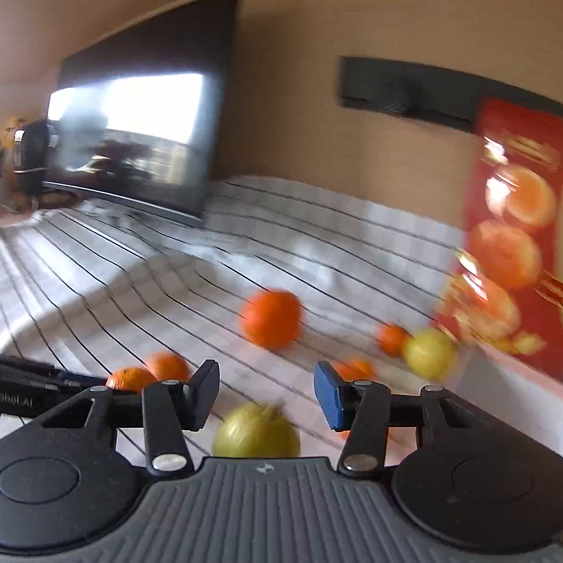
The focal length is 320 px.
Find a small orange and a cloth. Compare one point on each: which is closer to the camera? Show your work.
Small orange: at (392, 338), depth: about 39.3 cm
Cloth: at (131, 281), depth: about 45.4 cm
Depths: 39.3 < 45.4
Closer to the camera: small orange
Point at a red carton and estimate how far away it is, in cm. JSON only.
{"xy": [540, 241], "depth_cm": 25.8}
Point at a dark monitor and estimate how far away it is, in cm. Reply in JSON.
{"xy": [140, 141], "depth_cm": 53.3}
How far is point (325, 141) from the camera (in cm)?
48.1
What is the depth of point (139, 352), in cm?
36.7
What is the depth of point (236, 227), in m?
0.574
